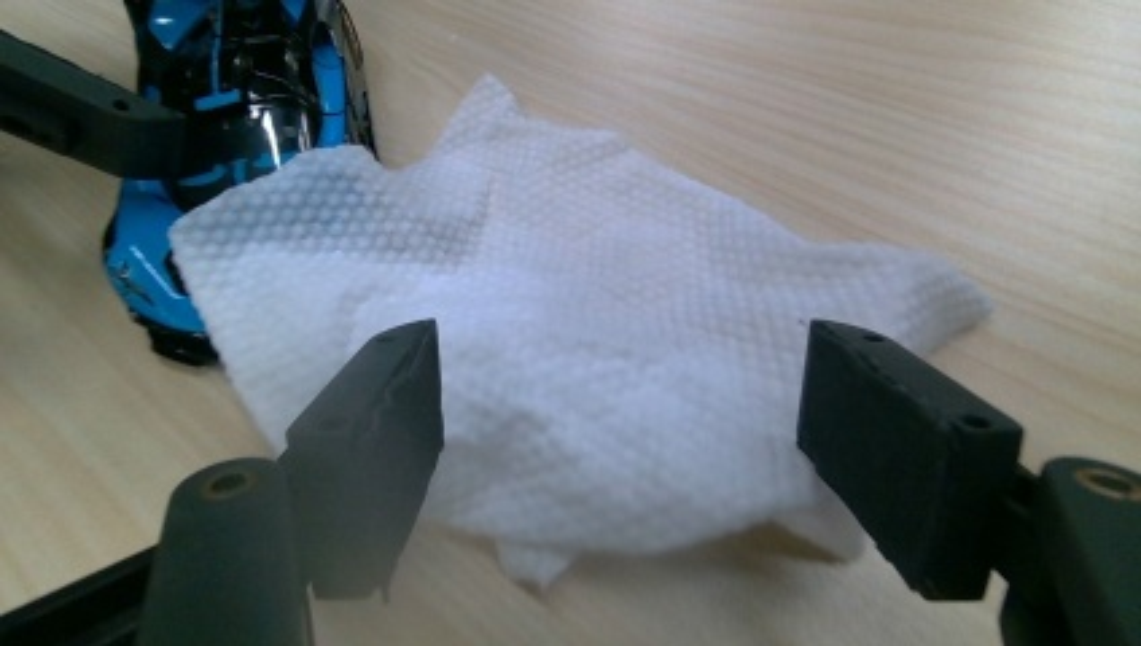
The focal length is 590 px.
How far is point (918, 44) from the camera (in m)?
0.193
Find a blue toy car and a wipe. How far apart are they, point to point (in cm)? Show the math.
Blue toy car: at (251, 63), depth ≈ 16.0 cm
Wipe: at (620, 294), depth ≈ 13.5 cm
Gap across the image ≈ 11.9 cm
Depth gap = 16.0 - 13.5 = 2.5 cm
Straight-line distance = √(gap across the image² + depth gap²) = √(11.9² + 2.5²) = 12.2 cm
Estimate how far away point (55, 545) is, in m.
0.132
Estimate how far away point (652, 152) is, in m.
0.177
